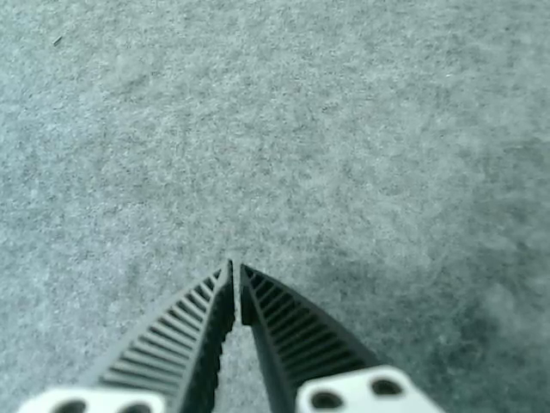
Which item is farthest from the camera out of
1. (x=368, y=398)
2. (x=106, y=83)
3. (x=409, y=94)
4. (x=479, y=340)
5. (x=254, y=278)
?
(x=106, y=83)

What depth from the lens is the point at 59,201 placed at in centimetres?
22.9

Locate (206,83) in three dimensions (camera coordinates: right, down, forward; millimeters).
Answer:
(-41, -75, 238)

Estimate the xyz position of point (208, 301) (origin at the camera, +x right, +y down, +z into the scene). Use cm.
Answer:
(-1.8, 2.7, 11.0)

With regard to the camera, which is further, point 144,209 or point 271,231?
point 144,209

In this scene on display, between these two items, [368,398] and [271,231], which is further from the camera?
[271,231]

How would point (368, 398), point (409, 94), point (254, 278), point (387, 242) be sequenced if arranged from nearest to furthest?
point (368, 398) → point (254, 278) → point (387, 242) → point (409, 94)

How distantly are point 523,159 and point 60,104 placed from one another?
0.274 metres

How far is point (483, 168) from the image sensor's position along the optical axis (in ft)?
0.573

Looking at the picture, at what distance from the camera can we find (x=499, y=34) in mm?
203

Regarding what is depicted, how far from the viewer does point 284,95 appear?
8.62 inches

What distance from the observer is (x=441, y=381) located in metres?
0.144

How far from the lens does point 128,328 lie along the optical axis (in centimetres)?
18.4

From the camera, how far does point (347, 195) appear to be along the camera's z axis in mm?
185

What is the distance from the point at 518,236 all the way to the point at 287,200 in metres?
0.100

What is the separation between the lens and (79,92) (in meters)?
0.264

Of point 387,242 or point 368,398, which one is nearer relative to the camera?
point 368,398

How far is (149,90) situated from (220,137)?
0.221ft

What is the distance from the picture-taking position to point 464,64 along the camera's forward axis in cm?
20.0

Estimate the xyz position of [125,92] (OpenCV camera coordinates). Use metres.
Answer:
(-0.096, -0.074, 0.252)

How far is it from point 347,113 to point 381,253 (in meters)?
0.078

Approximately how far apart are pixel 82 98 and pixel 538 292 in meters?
0.276

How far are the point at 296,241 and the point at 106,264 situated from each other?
0.330 feet
